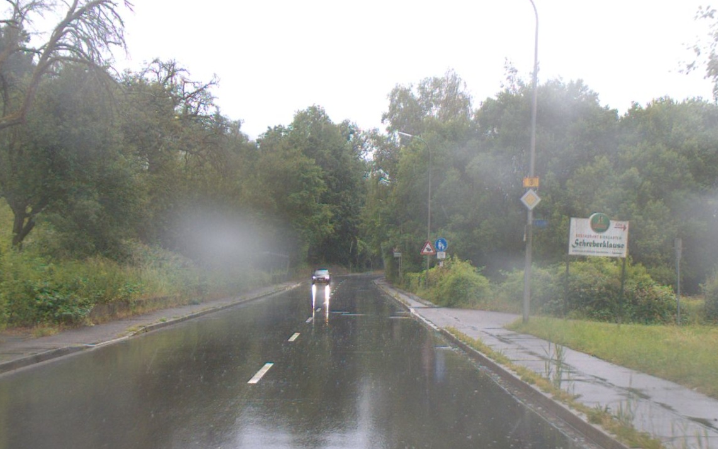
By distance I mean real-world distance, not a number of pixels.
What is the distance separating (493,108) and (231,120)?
1097 inches

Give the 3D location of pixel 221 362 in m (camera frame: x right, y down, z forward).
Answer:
(-7.66, 7.32, 56.43)

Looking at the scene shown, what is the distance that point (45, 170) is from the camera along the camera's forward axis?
1272 inches

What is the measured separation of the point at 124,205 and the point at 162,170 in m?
9.39

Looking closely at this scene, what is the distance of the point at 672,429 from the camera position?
8.59 meters

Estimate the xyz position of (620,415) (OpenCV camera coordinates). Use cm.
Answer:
(253, 176, 975)

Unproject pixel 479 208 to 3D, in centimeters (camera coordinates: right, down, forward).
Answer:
(843, -105, 7082)

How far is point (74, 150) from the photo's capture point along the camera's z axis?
107 feet

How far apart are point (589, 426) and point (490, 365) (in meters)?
7.28

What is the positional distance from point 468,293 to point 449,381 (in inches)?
319

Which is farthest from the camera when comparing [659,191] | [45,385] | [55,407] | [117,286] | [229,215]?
[659,191]

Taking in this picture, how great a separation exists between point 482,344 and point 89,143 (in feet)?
61.6

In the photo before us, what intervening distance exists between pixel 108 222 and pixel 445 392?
68.9 feet

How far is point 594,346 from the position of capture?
61.8ft

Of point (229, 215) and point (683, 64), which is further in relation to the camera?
point (229, 215)

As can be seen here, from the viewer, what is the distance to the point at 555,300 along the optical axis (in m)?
39.1

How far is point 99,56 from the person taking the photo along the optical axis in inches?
1124

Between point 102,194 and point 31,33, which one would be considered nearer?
point 31,33

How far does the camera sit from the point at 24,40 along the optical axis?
29.6 m

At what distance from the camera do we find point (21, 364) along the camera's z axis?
15.9m

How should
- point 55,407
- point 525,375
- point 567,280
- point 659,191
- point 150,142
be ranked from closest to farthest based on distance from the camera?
point 525,375
point 55,407
point 567,280
point 150,142
point 659,191

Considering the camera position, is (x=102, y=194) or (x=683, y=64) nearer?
(x=683, y=64)

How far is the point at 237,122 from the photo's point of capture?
50.3 meters
